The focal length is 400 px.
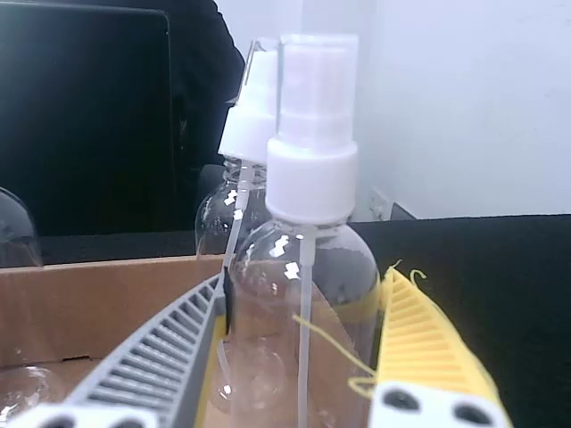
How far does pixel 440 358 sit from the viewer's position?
0.086 meters

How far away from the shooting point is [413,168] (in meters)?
1.258

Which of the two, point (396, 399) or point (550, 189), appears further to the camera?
point (550, 189)

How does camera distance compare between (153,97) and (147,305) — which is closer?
(147,305)

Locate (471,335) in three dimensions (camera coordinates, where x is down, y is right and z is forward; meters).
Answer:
(0.078, 0.121, 0.249)

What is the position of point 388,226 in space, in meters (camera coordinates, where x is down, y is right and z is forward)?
(0.017, 0.110, 0.391)

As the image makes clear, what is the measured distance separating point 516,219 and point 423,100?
843mm

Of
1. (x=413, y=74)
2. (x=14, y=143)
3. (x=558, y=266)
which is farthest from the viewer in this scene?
(x=413, y=74)

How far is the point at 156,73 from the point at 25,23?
0.457 ft

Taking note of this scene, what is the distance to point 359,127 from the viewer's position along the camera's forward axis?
5.103 feet

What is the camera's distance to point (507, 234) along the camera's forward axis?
39.1 cm

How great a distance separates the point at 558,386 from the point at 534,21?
2.769 ft

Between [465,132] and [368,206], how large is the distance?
578mm

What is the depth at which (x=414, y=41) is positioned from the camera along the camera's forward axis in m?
1.199

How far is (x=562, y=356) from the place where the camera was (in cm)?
23.7

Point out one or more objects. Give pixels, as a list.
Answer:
- box wall [88, 295]

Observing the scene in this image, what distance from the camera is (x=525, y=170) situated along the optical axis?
2.854ft

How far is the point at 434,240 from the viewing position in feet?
1.216
